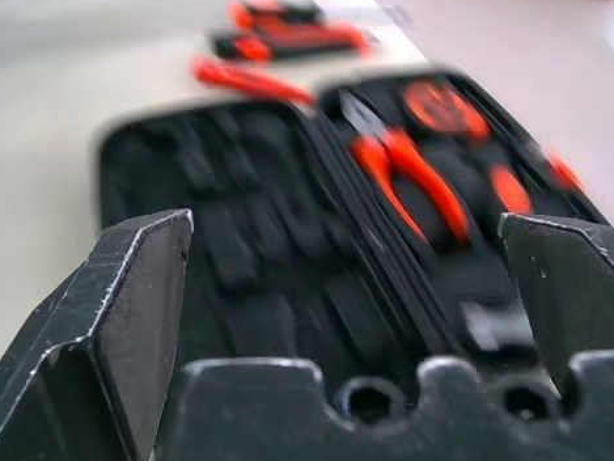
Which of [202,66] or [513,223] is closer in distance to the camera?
[513,223]

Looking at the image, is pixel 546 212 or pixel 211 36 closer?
pixel 546 212

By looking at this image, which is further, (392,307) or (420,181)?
(420,181)

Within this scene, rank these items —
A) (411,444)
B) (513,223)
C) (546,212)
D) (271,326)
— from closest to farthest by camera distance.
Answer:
(411,444) → (513,223) → (271,326) → (546,212)

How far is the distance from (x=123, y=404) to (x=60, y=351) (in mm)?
12

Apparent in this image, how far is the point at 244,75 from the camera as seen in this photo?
41.3cm

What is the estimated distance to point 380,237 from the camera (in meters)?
0.302

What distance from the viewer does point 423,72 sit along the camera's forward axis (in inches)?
16.05

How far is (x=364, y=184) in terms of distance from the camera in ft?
1.074

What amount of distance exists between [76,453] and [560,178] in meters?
0.351

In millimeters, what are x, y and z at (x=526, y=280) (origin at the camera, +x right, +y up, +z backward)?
(41, -9, -95)

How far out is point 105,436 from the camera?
66mm

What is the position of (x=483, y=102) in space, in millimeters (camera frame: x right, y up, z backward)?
(135, 97, -389)

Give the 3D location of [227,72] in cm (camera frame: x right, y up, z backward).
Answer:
(-6.3, 12.7, -41.2)

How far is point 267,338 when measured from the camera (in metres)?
0.262

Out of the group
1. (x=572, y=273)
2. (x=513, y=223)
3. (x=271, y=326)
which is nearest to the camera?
(x=572, y=273)

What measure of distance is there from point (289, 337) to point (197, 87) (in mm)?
245

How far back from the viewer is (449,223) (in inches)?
12.64

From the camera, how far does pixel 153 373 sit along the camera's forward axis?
7.6 centimetres

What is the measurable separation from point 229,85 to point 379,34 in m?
0.177

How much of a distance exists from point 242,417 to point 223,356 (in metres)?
0.223

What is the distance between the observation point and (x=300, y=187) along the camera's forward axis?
1.085 feet

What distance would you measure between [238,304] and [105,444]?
0.217 metres
